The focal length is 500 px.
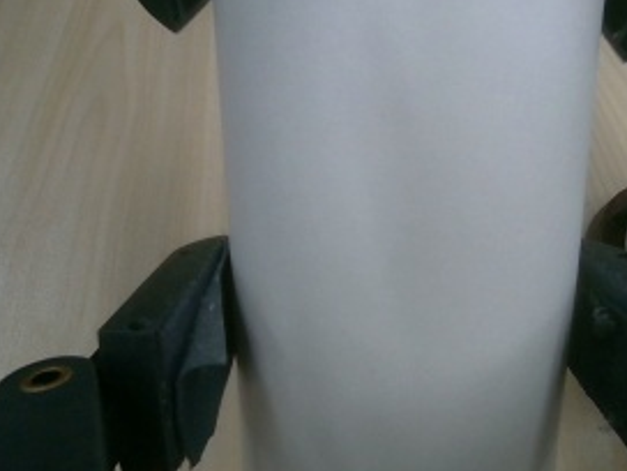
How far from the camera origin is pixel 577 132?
6.4 cm

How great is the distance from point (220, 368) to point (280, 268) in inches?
0.74

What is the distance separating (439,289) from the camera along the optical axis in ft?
0.203

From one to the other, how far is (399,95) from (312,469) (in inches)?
2.11

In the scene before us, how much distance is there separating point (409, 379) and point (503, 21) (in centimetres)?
4.5

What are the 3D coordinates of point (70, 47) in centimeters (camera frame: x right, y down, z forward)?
(-11.0, -8.6, 23.5)

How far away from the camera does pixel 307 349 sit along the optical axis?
69mm

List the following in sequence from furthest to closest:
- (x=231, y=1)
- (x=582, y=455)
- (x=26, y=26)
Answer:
1. (x=26, y=26)
2. (x=582, y=455)
3. (x=231, y=1)

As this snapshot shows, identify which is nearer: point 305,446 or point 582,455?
point 305,446

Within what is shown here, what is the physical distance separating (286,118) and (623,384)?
60mm

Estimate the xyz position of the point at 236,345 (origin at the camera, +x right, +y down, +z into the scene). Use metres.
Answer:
(-0.013, 0.018, 0.084)

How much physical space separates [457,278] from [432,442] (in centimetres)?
2.3

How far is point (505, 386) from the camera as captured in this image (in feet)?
0.220

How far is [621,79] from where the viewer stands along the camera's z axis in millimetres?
277

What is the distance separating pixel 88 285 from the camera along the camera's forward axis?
0.178 metres

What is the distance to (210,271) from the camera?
0.259 feet

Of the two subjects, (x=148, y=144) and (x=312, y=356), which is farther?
(x=148, y=144)

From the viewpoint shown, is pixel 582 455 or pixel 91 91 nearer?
pixel 582 455

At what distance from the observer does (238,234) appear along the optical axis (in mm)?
75

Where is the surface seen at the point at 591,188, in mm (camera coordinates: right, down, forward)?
(133, -23, 231)

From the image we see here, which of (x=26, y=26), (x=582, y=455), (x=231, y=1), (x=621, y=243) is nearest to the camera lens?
(x=231, y=1)

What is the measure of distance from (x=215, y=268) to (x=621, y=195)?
20.1cm

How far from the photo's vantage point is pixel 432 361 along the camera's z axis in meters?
0.064
